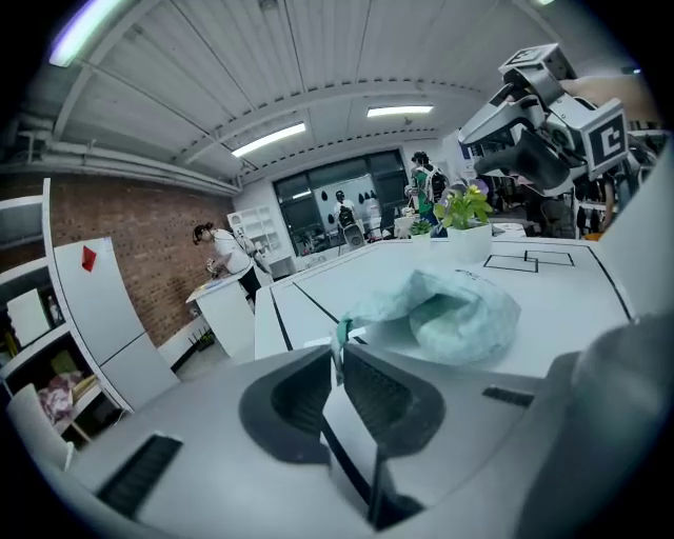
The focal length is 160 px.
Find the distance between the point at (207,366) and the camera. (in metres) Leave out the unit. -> 1.27
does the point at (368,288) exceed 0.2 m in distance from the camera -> yes
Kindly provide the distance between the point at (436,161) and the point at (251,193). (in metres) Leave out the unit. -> 4.88
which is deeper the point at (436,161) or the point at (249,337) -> point at (436,161)
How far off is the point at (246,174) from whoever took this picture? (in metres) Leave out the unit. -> 3.20
